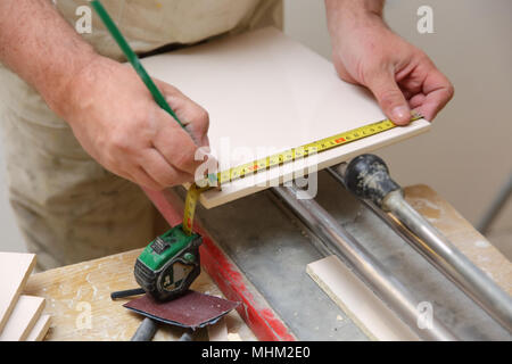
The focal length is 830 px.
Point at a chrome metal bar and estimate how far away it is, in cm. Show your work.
Pixel: (361, 264)
Edge pixels: (279, 187), (456, 339)
Size in pixels = sqrt((456 - 279)^2 + (339 - 187)^2) = 233 px
Real size ≈ 24.6 cm
Depth = focal length * real size / size in pixels = 830 * 24.6 / 233 = 87.6 cm
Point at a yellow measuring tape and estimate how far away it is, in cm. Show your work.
Pixel: (279, 162)
Edge pixels: (186, 200), (418, 114)
Size in pixels = sqrt((418 - 186)^2 + (200 - 114)^2) = 247 px
Real size ≈ 27.6 cm
Depth = focal length * real size / size in pixels = 830 * 27.6 / 247 = 92.7 cm
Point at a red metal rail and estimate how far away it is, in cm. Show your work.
Pixel: (226, 276)
Edge pixels: (145, 189), (281, 340)
Size in pixels = sqrt((281 - 145)^2 + (340 - 189)^2) = 203 px
Real size ≈ 21.9 cm
Depth = focal length * real size / size in pixels = 830 * 21.9 / 203 = 89.5 cm
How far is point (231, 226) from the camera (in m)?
0.970
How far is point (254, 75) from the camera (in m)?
1.081
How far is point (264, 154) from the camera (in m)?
0.931
